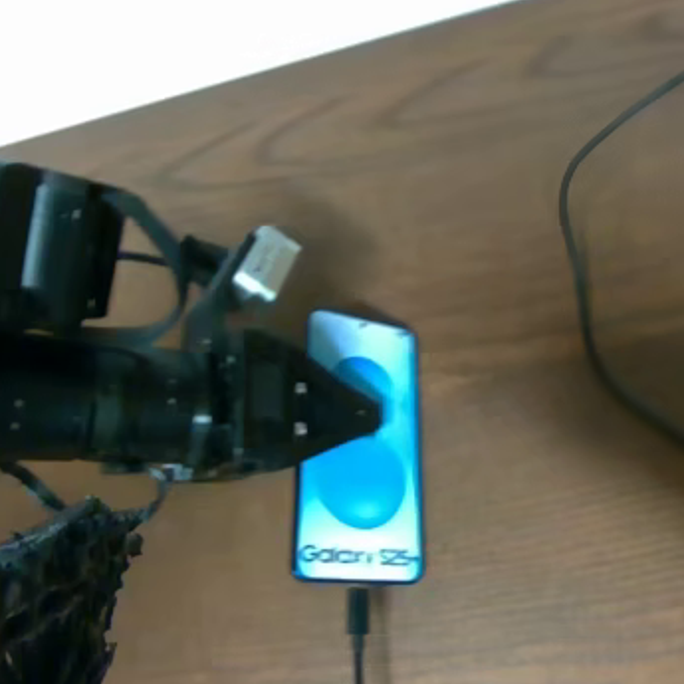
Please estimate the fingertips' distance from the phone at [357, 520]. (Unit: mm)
267 mm
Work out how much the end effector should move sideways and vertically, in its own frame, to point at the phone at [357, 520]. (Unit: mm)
40 mm left, then 170 mm down
